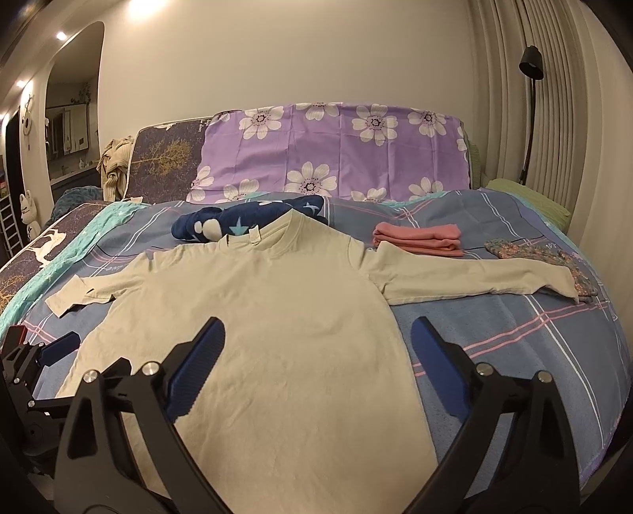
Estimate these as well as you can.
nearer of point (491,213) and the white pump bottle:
no white pump bottle in this image
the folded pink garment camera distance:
46.5 centimeters
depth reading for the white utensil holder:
no white utensil holder in this image
